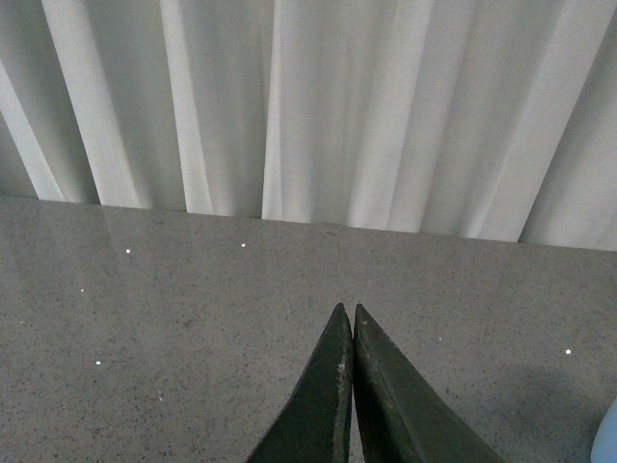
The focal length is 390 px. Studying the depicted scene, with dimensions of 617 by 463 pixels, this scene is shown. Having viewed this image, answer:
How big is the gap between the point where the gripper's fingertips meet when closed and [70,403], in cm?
37.5

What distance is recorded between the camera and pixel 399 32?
0.474 m

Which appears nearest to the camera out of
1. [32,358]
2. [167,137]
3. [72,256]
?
[32,358]

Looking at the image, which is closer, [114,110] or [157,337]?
[157,337]

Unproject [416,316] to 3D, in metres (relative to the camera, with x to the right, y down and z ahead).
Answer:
(0.136, 0.099, 0.480)

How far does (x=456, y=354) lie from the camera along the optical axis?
43.1 cm

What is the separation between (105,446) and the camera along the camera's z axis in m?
0.330

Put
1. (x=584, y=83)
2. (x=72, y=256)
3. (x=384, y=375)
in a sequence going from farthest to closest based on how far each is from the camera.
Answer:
(x=72, y=256) > (x=584, y=83) > (x=384, y=375)

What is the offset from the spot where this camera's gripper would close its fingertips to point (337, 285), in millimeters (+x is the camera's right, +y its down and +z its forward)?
(32, 44, 427)

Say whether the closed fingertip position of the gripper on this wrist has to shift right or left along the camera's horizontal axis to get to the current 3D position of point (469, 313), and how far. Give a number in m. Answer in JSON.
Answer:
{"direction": "right", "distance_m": 0.197}

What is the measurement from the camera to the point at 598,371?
41.7cm

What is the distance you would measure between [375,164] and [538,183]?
24.4cm

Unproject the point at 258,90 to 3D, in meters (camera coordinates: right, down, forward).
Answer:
(-0.075, -0.225, 0.587)

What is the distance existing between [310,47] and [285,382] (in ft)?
1.337

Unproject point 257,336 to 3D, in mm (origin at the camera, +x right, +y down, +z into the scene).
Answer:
(-58, 114, 445)

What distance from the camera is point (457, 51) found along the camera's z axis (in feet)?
1.588

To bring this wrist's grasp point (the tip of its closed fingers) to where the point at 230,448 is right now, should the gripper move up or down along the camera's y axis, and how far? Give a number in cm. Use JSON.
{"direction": "down", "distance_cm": 16.2}

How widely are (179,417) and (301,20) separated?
1.520 feet

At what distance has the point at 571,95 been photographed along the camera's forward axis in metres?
0.491

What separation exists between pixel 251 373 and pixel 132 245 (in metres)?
0.313

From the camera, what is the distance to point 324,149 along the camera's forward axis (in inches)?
23.54

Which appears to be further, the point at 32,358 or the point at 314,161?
the point at 314,161

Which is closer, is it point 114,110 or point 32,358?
point 32,358

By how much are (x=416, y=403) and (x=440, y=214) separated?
0.621 m

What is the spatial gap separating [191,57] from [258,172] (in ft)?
0.708

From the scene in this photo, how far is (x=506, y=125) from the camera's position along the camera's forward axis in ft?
1.756

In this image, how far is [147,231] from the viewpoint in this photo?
2.060ft
